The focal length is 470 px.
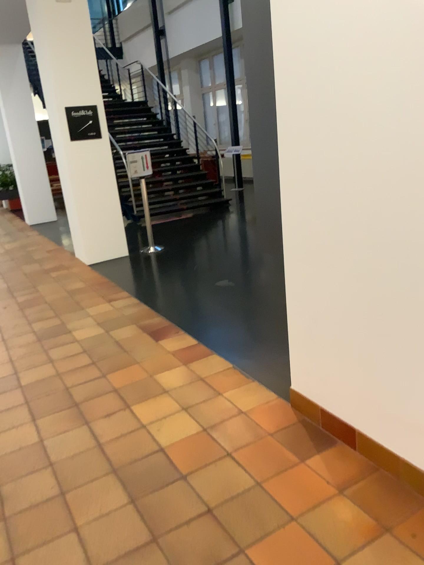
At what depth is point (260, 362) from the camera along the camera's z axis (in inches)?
125

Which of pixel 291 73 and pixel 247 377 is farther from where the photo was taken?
pixel 247 377

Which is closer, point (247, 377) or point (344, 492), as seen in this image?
point (344, 492)

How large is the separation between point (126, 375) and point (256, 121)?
187cm

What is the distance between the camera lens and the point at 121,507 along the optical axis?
204cm

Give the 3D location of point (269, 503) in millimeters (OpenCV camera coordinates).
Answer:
(245, 951, 1969)

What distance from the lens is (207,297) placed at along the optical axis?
14.8ft

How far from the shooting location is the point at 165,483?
2.15 metres

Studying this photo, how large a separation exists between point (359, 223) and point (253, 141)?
77cm

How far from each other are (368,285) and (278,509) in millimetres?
994

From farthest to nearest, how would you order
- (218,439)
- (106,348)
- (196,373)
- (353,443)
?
(106,348), (196,373), (218,439), (353,443)

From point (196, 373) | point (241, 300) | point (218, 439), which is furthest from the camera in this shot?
point (241, 300)

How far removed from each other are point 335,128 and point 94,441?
1950mm

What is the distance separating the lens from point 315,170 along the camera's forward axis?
2.01 m

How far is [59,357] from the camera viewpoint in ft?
11.7

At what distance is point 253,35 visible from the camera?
216 cm

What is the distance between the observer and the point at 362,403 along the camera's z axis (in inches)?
83.2

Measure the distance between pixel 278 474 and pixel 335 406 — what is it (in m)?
0.43

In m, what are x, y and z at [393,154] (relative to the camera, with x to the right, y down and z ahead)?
(0.64, -0.43, 1.65)

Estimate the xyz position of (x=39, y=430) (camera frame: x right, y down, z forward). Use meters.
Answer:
(-0.97, 0.87, 2.66)

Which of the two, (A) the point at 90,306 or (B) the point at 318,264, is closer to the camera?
(B) the point at 318,264

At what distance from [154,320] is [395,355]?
256cm

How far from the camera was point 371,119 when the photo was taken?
5.56 feet
